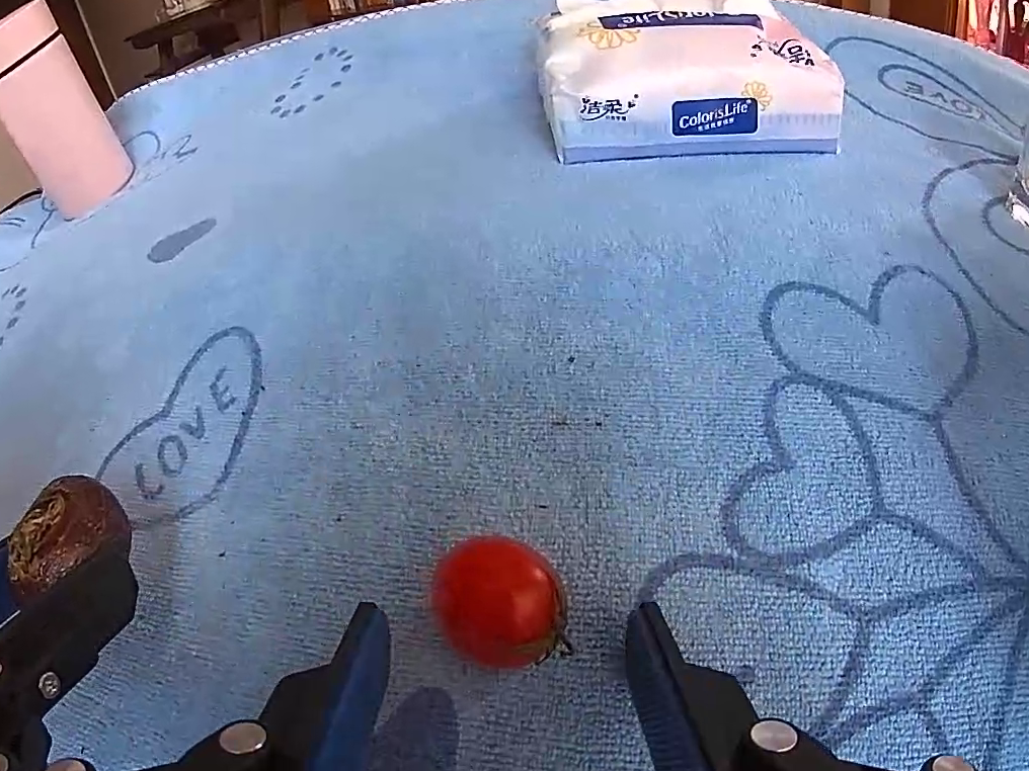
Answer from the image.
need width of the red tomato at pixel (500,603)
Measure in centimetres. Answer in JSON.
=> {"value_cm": 2.7}
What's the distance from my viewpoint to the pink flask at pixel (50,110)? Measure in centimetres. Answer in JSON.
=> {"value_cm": 26.9}
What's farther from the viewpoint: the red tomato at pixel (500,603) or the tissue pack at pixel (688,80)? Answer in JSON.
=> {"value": "tissue pack"}
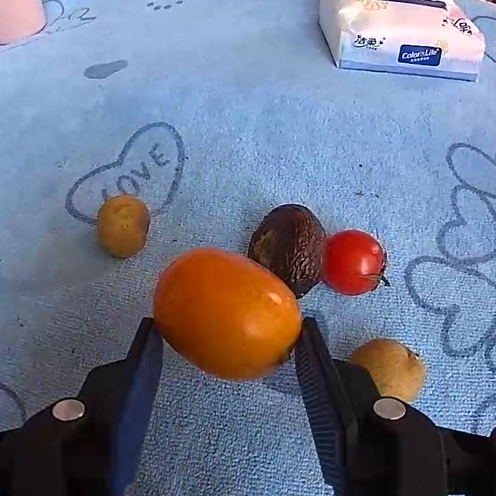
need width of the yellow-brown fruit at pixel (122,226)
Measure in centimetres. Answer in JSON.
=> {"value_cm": 2.4}
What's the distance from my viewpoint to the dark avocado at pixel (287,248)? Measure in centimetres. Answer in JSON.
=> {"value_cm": 15.6}
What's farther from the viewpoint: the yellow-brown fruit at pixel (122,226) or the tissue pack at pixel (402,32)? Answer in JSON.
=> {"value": "tissue pack"}
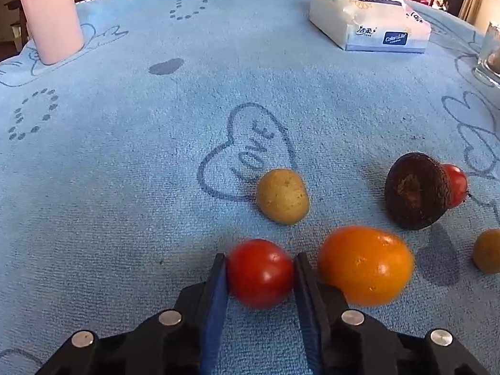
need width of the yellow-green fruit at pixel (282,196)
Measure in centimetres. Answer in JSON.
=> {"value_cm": 2.5}
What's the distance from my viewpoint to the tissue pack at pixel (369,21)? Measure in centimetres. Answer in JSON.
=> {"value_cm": 25.3}
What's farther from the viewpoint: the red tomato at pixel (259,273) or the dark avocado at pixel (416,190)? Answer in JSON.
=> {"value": "dark avocado"}
